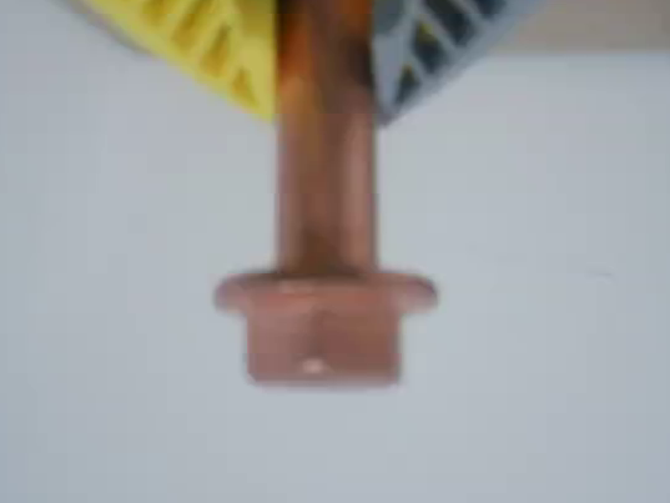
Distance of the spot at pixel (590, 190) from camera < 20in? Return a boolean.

true

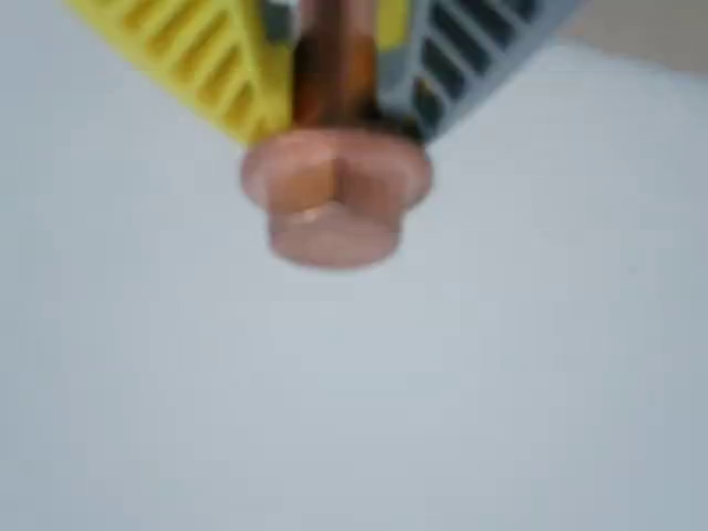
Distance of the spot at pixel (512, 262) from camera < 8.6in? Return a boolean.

false

